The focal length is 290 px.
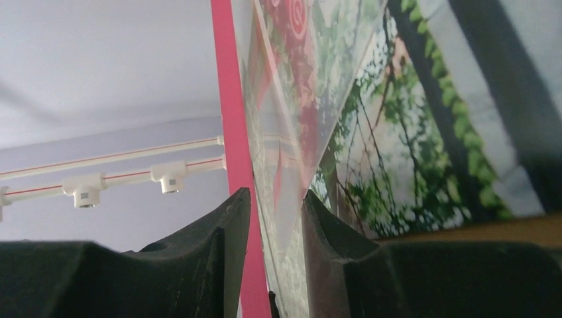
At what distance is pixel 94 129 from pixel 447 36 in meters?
1.142

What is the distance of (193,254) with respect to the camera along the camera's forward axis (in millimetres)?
64

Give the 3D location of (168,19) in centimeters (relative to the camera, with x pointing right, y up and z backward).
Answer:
(-24.1, 28.3, -58.4)

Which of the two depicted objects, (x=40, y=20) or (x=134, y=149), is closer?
(x=40, y=20)

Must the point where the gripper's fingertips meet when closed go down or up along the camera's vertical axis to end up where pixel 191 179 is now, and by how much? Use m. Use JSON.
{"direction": "down", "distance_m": 0.056}

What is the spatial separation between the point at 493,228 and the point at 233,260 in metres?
0.076

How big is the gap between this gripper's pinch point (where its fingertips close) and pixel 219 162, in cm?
44.5

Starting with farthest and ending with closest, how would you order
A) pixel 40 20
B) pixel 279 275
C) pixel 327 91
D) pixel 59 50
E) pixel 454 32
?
pixel 59 50, pixel 40 20, pixel 279 275, pixel 327 91, pixel 454 32

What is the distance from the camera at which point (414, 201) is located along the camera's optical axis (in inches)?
3.36

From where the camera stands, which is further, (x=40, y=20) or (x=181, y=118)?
(x=181, y=118)

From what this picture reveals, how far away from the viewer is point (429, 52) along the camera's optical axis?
7.0 cm

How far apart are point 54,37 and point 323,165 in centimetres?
67.0

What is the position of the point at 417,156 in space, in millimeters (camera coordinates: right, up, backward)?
(37, 0, -80)

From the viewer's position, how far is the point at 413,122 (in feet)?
0.263

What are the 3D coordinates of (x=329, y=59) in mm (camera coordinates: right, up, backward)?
(19, 43, -126)

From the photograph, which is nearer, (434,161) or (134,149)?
(434,161)

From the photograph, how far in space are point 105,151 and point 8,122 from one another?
0.249 meters

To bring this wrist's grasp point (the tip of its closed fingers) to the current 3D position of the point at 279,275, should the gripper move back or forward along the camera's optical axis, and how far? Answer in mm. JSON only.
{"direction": "forward", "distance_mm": 278}

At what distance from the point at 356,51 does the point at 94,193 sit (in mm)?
557

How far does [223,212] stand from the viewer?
106 millimetres

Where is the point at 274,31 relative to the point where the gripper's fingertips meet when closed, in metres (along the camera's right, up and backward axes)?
(-0.003, 0.107, -0.051)

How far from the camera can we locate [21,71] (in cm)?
63.1

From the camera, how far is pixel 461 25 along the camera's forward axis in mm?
60

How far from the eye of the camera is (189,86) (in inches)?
33.45

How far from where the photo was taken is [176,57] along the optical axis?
2.329 feet

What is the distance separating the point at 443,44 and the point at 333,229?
5.8 centimetres

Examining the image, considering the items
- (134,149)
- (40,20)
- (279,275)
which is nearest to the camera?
(279,275)
